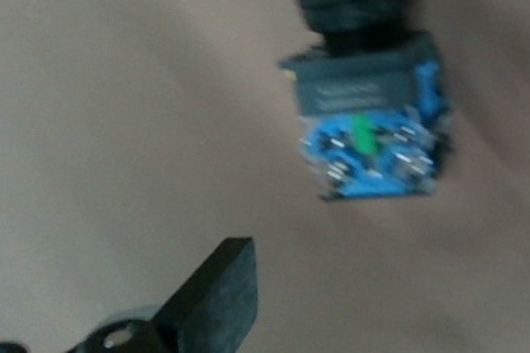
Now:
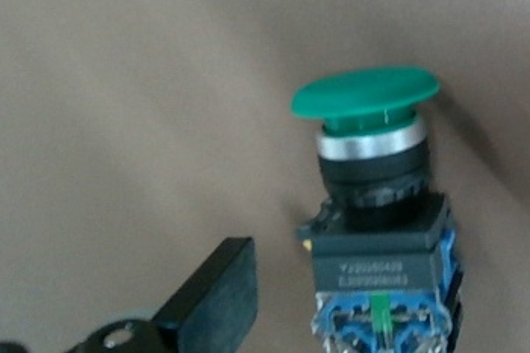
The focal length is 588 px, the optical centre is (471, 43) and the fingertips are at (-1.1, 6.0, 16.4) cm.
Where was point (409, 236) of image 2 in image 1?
[383, 56]
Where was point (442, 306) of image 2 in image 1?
[421, 125]
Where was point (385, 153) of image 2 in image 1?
out of view
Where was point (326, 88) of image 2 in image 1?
out of view
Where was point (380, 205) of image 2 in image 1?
[354, 28]
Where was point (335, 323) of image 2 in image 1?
[319, 146]
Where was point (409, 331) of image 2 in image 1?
[391, 151]
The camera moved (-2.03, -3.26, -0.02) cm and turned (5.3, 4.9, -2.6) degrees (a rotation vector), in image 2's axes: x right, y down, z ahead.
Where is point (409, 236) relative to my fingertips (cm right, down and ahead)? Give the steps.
Same point in image 1: (383, 56)
Lens distortion: small
Corrected for the turn = (383, 56) rotated by (-5.3, -4.9, 2.6) degrees = (328, 106)
Shift in y = 106 - 236 = -130 px
Pixels from centre = 106 - 43 = 63 px
Depth = (focal length * move down - pixels from centre * move ahead) / shift = (588 * (-3.26) - 63 * (-0.02)) / (-130) = (-1916.88 - (-1.26)) / (-130) = -1915.62 / (-130) = 14.7 cm
Right of the camera = (x - centre x) * depth / focal length = (409 - 471) * 14.7 / 588 = -1.6 cm
Down from the camera = (y - centre y) * depth / focal length = (236 - 43) * 14.7 / 588 = 4.8 cm
Offset = (right, down, depth) - fingertips = (-1.6, 4.8, 14.7) - (-1.1, 6.0, 16.4) = (-0.5, -1.2, -1.7) cm
Between the fingers? maybe
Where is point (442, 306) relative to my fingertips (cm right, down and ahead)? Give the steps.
Same point in image 1: (421, 125)
Lens distortion: small
Corrected for the turn = (421, 125) rotated by (-5.3, -4.9, 2.6) degrees = (363, 179)
Shift in y = 179 - 306 = -127 px
Pixels from centre = 179 - 43 = 136 px
Depth = (focal length * move down - pixels from centre * move ahead) / shift = (588 * (-3.26) - 136 * (-0.02)) / (-127) = (-1916.88 - (-2.72)) / (-127) = -1914.16 / (-127) = 15.1 cm
Right of the camera = (x - centre x) * depth / focal length = (442 - 471) * 15.1 / 588 = -0.7 cm
Down from the camera = (y - centre y) * depth / focal length = (306 - 43) * 15.1 / 588 = 6.8 cm
Offset = (right, down, depth) - fingertips = (-0.7, 6.8, 15.1) - (-1.1, 6.0, 16.4) = (0.4, 0.8, -1.3) cm
Between the fingers? yes
